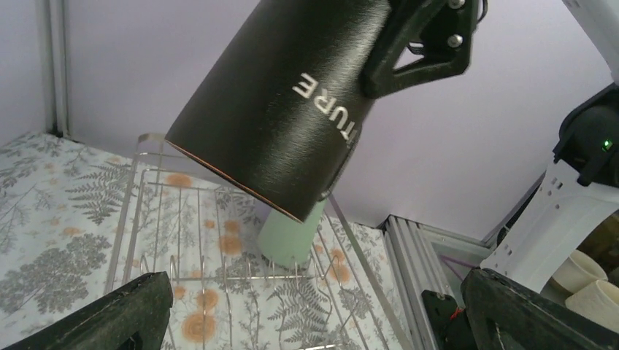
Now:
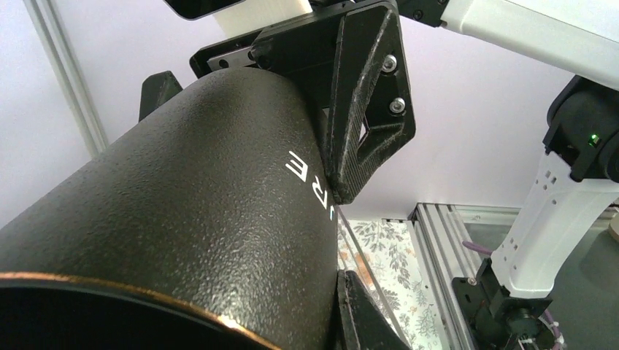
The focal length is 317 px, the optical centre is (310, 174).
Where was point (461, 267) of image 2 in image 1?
[429, 282]
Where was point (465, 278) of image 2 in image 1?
[434, 293]
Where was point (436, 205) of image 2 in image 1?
[406, 220]
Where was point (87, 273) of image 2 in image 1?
on the gripper
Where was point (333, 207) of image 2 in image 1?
moved
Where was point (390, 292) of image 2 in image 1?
[365, 293]
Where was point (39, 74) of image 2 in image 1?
out of view
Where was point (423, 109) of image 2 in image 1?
[424, 120]
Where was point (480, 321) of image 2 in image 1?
[453, 334]
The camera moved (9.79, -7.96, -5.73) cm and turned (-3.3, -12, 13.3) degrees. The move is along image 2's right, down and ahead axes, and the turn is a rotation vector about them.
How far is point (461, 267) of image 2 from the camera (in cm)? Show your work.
In image 1: (429, 282)
Lens distortion: small
Without the rotation = (429, 282) rotated by (3.3, 12, -13.3) degrees = (532, 232)
Disparity in x = 532 - 461 = 71 px
Pixels from centre = 532 - 310 = 222 px
Depth = (focal length * move right - pixels from centre * move ahead) / disparity = (317 * 9.79 - 222 * (-5.73)) / 71 = (3103.43 - (-1272.06)) / 71 = 4375.49 / 71 = 61.6 cm
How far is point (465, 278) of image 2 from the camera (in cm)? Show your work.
In image 1: (434, 293)
Lens distortion: small
Without the rotation = (434, 293) rotated by (3.3, 12, -13.3) degrees = (541, 243)
Disparity in x = 541 - 465 = 76 px
Pixels from centre = 541 - 310 = 231 px
Depth = (focal length * move right - pixels from centre * move ahead) / disparity = (317 * 9.79 - 231 * (-5.73)) / 76 = (3103.43 - (-1323.63)) / 76 = 4427.06 / 76 = 58.3 cm
